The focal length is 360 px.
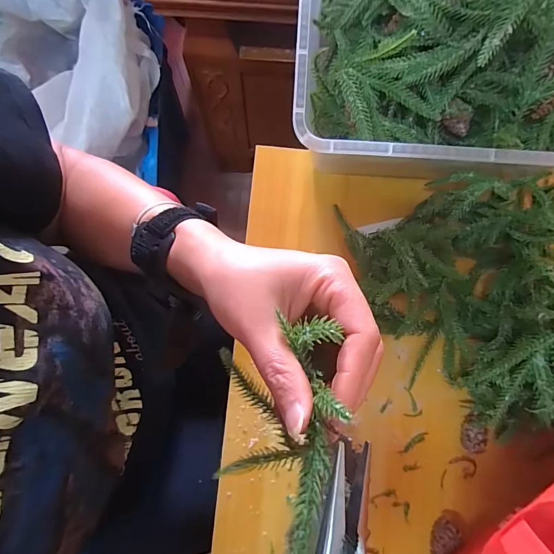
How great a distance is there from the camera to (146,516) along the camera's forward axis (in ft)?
1.30

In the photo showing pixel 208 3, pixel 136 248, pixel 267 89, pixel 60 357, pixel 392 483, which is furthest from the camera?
pixel 267 89

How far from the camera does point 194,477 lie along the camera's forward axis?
0.41 meters

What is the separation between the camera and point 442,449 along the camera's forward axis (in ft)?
1.18

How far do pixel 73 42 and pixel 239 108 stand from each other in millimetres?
364

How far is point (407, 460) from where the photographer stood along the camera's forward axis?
356 millimetres

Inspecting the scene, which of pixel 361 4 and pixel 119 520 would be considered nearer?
pixel 361 4

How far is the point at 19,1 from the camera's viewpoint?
0.62 m

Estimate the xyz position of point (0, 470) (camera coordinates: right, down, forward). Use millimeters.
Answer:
(-137, 96, 181)

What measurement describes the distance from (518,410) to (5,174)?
17.79 inches

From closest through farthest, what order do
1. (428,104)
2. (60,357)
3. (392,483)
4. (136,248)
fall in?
(60,357) → (136,248) → (428,104) → (392,483)

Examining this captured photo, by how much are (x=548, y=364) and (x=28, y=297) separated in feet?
1.27

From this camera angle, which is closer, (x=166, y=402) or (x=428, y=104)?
(x=428, y=104)

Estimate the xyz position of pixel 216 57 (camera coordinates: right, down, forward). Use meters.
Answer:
(-0.095, -0.344, 0.570)

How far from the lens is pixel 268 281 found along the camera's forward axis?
0.592 feet

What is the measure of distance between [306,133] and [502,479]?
1.208 ft

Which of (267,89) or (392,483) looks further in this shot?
(267,89)

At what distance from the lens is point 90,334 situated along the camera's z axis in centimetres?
22.6

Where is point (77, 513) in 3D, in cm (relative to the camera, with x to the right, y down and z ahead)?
(-11.8, 14.0, 21.5)

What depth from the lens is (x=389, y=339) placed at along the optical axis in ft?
1.23

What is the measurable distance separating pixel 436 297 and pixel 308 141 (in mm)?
194

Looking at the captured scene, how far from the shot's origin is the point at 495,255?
0.39m

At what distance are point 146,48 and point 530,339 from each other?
68.2cm
